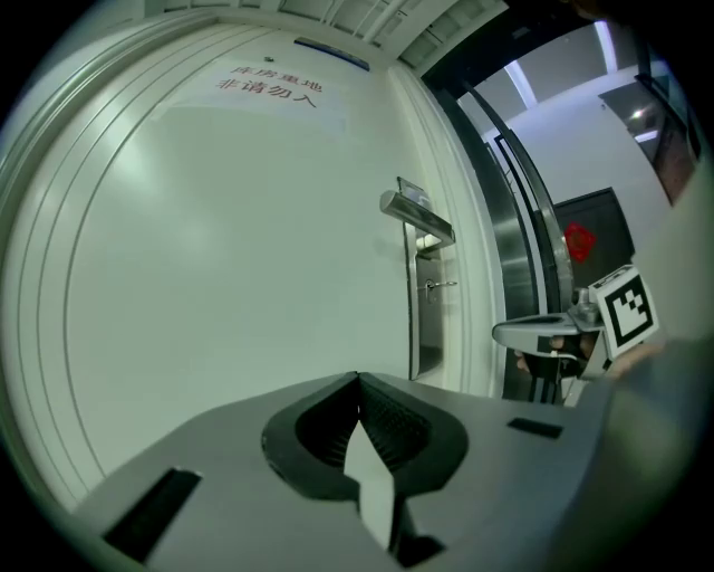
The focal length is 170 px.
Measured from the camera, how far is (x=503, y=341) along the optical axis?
0.546 feet

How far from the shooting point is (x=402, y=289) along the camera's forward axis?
232 millimetres

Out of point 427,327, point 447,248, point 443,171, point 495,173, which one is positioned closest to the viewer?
point 427,327

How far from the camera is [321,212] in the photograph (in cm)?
18.8

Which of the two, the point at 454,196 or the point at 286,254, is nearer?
the point at 286,254

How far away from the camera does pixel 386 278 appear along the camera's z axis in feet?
0.724

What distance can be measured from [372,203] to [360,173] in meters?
0.055

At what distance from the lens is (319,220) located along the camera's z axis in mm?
185

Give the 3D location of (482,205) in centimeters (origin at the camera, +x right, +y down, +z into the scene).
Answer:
(39.3, -26.1, 43.6)

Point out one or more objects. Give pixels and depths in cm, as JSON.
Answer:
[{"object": "key", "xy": [449, 284], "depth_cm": 27.2}]

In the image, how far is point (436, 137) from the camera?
1.113ft

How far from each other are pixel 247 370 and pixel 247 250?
112 millimetres

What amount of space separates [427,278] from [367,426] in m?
0.214

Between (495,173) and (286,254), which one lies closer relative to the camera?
(286,254)

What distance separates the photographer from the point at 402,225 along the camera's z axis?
253 mm

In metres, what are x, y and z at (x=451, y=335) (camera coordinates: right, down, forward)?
(0.156, 0.084, 0.260)

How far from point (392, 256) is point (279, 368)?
7.60 inches

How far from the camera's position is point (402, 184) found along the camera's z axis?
270 millimetres
